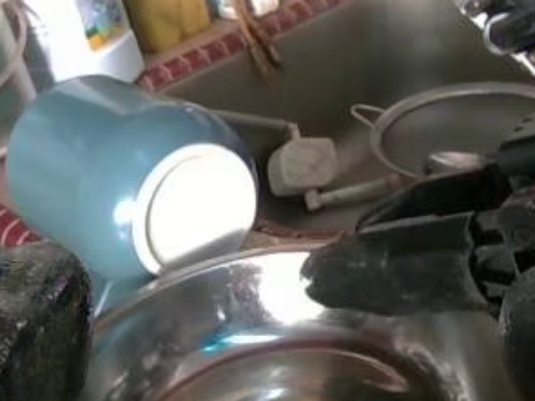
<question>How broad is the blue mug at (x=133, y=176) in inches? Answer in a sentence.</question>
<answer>I'd estimate 3.1 in.</answer>
